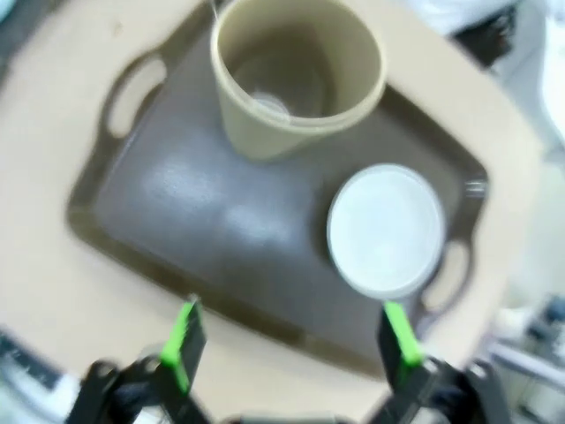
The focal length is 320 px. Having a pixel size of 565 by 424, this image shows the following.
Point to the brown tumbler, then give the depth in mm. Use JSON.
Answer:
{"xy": [296, 75], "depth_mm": 301}

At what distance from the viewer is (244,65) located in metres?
0.290

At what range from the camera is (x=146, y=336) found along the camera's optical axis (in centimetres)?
28.6

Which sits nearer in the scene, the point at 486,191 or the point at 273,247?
the point at 273,247

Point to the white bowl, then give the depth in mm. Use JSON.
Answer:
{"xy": [386, 230], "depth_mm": 319}

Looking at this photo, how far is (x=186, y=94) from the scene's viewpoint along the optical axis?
28.1 cm

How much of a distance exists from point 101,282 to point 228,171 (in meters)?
0.166

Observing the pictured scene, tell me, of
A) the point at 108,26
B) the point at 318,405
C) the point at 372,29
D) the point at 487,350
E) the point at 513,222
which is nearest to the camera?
the point at 372,29

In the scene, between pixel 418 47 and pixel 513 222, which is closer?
pixel 418 47

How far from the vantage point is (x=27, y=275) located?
0.839 feet

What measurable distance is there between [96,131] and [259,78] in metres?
0.163

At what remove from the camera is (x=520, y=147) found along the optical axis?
0.377 meters

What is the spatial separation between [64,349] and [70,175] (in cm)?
18.4

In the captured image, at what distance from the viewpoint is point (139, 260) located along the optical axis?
10.61 inches

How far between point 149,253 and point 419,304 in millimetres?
300

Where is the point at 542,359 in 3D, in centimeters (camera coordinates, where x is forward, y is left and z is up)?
(111.3, -129.9, -70.6)

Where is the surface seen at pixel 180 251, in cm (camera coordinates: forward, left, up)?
(28.7, 9.5, -3.0)

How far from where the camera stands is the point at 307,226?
31.1cm

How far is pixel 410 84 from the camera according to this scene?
0.331m
